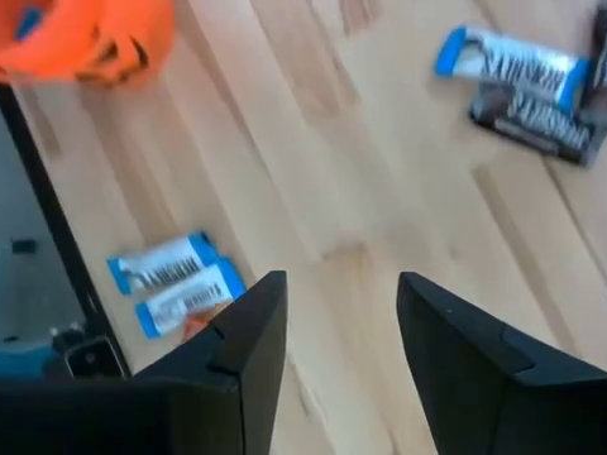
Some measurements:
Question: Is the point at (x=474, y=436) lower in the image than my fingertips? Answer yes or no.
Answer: Yes

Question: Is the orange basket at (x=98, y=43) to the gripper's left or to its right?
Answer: Left

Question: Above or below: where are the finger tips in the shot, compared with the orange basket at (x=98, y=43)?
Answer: Below

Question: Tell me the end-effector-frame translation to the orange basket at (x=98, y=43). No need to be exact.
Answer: Left by 15 cm, up by 7 cm, forward by 19 cm

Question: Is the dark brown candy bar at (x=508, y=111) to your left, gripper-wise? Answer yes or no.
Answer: No

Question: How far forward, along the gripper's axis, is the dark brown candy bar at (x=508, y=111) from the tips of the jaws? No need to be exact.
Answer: 18 cm

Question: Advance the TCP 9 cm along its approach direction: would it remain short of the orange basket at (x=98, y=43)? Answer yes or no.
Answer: Yes

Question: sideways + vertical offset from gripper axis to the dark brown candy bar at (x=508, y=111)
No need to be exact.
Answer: Right by 12 cm, up by 3 cm

